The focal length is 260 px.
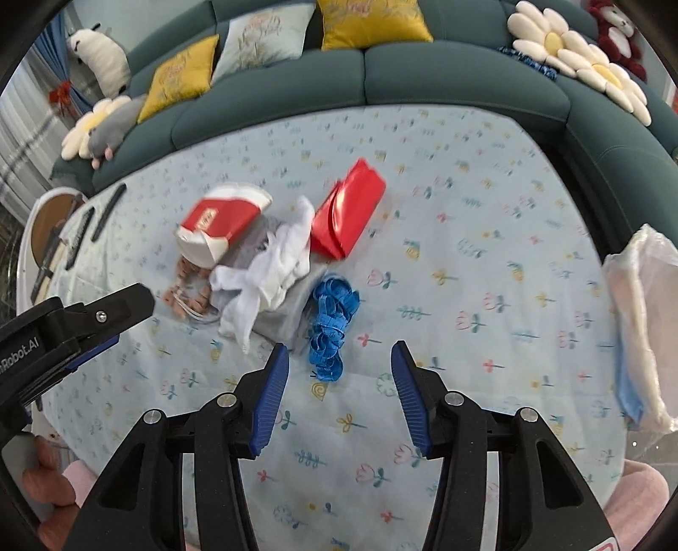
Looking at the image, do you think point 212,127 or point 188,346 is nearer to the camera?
point 188,346

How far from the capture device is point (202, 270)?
9.31 inches

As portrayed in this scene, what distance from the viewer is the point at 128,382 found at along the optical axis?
8.25 inches

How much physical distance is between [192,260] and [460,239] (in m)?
0.255

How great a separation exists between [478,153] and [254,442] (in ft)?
1.158

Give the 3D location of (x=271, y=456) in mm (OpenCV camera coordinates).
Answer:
(-53, 130, 165)

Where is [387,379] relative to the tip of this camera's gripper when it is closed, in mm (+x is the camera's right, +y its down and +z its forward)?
(33, 31, 50)

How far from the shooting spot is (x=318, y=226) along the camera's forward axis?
20.8cm

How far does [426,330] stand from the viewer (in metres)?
0.190

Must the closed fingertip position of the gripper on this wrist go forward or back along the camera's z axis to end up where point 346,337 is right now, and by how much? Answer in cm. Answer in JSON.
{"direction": "forward", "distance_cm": 6.9}

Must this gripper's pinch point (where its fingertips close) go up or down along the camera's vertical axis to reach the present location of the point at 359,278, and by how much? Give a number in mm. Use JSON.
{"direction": "up", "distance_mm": 42}

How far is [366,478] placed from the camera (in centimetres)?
14.8

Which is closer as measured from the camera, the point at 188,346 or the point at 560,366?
the point at 560,366

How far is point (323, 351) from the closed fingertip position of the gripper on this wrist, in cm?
5.3

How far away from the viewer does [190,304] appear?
224 millimetres

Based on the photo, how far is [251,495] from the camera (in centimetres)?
15.0

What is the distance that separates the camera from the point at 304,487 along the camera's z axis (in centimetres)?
15.0

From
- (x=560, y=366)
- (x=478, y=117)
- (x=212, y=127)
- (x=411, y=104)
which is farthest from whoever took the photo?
(x=212, y=127)

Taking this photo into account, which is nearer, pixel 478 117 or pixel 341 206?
pixel 341 206

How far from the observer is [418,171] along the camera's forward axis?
265 millimetres

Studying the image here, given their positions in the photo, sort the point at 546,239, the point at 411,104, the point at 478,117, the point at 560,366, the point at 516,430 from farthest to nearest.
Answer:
the point at 411,104, the point at 478,117, the point at 546,239, the point at 560,366, the point at 516,430

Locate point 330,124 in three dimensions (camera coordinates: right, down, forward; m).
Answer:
(-0.016, -0.241, 0.342)

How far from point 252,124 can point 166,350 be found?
74.2 cm

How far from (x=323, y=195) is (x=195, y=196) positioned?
0.658 ft

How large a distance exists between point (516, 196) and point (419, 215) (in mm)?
120

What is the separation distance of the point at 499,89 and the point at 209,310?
0.885 meters

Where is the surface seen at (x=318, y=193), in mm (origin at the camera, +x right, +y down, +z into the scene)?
(-24, -99, 274)
